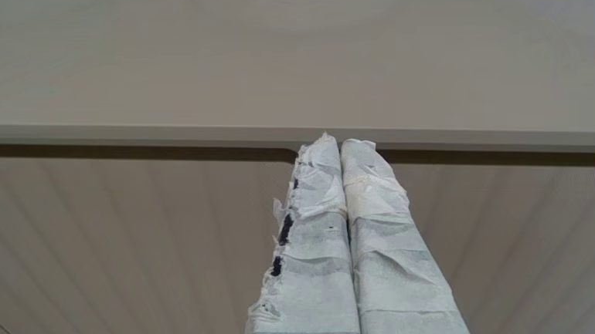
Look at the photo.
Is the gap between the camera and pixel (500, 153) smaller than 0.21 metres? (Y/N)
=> N.
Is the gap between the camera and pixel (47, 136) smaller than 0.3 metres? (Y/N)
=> N.
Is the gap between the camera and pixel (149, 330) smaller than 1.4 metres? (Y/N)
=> Y.
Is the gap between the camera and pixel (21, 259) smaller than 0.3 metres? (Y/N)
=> N.
